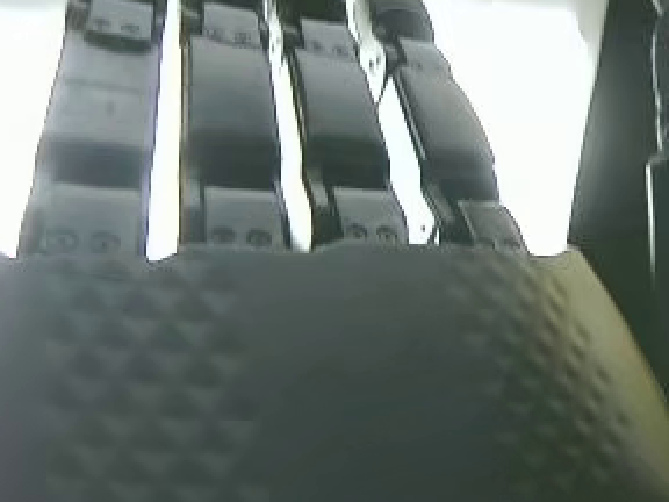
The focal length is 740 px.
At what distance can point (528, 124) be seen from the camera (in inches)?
19.44

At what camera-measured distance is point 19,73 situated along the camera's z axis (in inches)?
13.88

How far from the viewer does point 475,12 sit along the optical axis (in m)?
0.455

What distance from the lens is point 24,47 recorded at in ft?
1.150

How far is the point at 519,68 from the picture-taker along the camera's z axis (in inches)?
18.92

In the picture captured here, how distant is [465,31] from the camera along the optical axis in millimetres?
454

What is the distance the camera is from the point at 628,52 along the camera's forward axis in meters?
0.528
